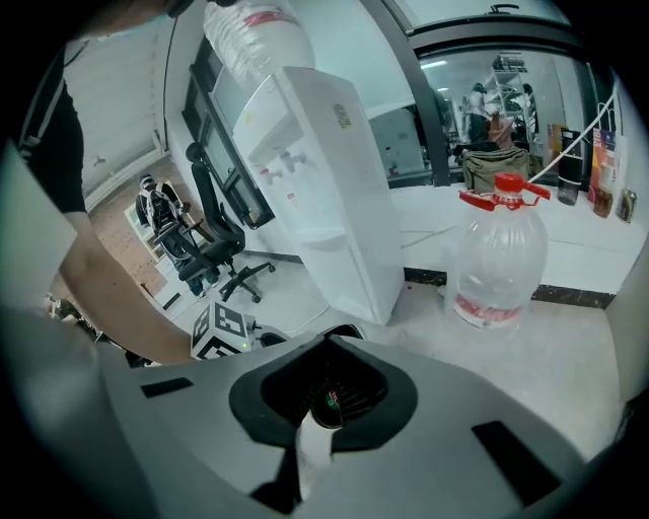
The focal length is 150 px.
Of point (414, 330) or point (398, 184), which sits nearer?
point (414, 330)

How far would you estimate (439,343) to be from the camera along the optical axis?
0.456 meters

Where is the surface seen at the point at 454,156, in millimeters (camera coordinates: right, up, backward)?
(688, 563, -595)

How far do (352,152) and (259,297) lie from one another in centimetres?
118.2

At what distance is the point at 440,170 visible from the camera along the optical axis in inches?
20.98

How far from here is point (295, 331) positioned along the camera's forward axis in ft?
2.576

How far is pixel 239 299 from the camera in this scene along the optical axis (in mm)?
1291

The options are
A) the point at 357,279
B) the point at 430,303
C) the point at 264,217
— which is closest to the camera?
the point at 357,279

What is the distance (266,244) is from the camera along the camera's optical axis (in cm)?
159.3

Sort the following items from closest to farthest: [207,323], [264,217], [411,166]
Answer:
1. [207,323]
2. [411,166]
3. [264,217]

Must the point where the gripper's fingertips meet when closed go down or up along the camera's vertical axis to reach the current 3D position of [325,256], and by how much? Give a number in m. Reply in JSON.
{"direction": "up", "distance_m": 0.062}

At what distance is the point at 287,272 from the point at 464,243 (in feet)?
4.091

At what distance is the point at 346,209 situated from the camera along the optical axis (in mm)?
326

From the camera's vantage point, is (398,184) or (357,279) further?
(398,184)

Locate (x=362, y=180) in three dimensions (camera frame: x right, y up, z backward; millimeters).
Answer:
(87, 201, -359)

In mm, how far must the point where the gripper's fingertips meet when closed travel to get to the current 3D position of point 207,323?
161

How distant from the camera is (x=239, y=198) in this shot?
2.058 metres

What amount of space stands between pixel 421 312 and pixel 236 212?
2.654m

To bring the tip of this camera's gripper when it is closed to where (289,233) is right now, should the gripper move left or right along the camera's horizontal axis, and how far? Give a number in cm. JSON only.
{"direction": "left", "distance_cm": 13.5}

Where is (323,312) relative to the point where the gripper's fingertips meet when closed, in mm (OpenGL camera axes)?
(-17, -237, -705)

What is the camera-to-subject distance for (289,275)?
126.3cm

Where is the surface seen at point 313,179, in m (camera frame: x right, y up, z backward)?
(-0.036, 0.197, -0.351)

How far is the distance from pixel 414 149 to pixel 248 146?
3.528ft

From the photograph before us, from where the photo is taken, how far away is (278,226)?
1.242m

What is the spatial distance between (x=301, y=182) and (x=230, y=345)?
389mm

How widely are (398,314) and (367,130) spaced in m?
0.711

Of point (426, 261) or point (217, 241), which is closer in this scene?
point (426, 261)
